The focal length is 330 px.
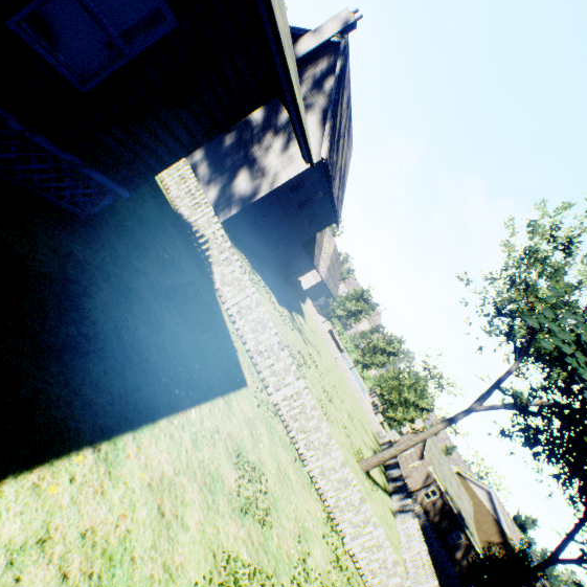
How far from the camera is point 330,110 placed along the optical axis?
61.3 ft

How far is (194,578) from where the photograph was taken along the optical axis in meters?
4.43

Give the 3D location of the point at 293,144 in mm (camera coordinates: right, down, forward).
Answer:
(-1, -8378, 19261)

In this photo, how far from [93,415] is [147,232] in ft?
19.8

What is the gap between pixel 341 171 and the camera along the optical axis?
25058mm

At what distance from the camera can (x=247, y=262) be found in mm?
20717

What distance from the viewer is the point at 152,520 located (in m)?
4.34

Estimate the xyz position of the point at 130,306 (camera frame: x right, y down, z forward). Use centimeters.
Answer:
(-322, 25, 662)

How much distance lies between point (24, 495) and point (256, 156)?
19146mm

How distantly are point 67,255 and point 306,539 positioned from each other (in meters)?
8.14

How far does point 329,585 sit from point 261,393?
5068 mm

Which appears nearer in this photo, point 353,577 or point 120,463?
point 120,463

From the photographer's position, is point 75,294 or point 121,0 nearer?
point 75,294

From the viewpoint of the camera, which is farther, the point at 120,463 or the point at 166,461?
the point at 166,461

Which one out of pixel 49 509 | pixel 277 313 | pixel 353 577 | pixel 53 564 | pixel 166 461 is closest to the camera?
pixel 53 564

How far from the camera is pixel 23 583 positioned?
2.82m

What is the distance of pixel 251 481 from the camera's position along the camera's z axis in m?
7.02

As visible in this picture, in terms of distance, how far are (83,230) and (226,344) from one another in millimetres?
4981

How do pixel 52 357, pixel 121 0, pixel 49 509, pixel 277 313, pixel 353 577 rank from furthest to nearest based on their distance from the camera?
pixel 277 313 > pixel 353 577 > pixel 121 0 > pixel 52 357 > pixel 49 509

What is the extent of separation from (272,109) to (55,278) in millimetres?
18146

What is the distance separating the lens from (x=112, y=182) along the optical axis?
6.25 metres

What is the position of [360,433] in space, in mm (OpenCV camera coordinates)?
(5211, 10939, 25652)

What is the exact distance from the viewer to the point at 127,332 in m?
6.07
